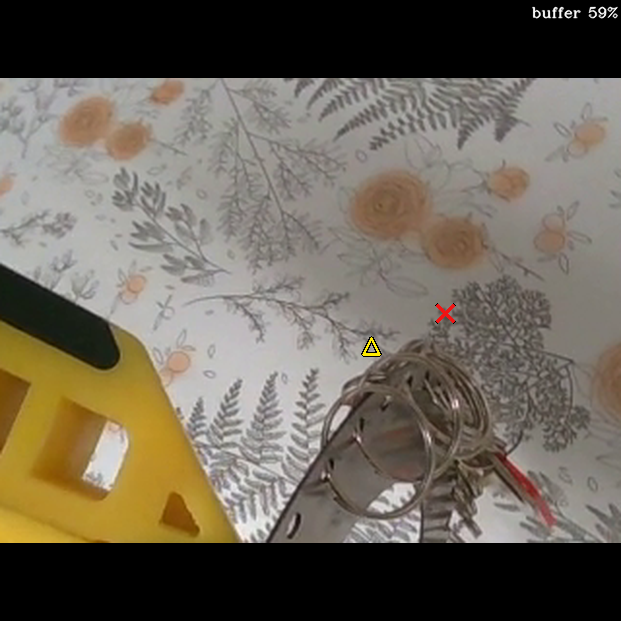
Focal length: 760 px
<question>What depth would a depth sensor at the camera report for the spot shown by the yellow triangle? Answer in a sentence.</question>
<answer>The spot shown by the yellow triangle has a depth from the camera of 34.5 cm.</answer>
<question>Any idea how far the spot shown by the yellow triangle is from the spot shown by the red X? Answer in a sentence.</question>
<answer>In the real scene, the spot shown by the yellow triangle and the spot shown by the red X are separated by 3.6 cm, point to point.</answer>
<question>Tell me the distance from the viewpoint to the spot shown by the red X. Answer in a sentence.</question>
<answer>The camera is separated from the spot shown by the red X by 34.2 cm.</answer>
